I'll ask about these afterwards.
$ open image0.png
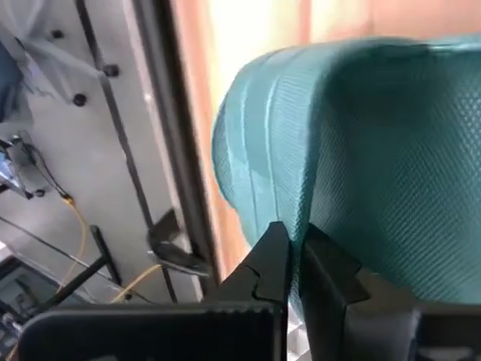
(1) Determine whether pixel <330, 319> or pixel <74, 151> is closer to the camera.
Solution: pixel <330, 319>
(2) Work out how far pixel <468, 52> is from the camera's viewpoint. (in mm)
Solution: 91
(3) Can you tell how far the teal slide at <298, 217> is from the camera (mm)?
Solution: 88
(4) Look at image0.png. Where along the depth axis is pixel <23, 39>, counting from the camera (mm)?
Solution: 1487
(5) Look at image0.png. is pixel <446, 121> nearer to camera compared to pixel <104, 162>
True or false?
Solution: true
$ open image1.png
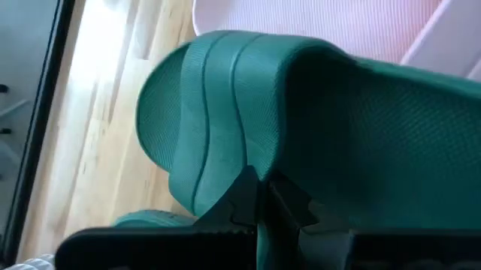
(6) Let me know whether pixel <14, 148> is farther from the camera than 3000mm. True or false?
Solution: false
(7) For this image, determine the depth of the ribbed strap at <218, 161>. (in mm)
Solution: 117
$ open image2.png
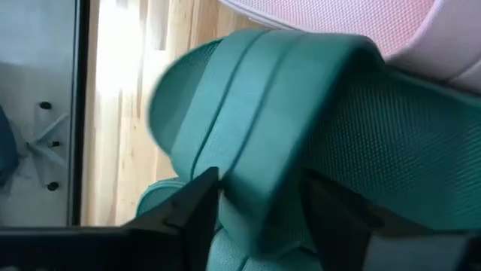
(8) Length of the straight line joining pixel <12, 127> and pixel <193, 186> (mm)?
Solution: 1878
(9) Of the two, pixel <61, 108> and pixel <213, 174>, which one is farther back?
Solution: pixel <61, 108>
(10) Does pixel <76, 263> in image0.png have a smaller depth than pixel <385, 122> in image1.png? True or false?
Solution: false
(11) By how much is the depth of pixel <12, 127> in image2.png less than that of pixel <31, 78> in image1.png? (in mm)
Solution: 250
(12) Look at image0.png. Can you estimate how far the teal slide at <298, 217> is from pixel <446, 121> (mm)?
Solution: 60
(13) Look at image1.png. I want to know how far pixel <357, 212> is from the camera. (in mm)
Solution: 122
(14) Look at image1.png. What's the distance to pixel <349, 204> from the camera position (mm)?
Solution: 122
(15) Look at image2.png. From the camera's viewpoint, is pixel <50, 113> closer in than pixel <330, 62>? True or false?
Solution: false
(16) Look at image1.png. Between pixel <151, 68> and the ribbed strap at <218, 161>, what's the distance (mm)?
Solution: 308
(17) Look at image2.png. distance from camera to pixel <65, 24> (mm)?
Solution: 1791
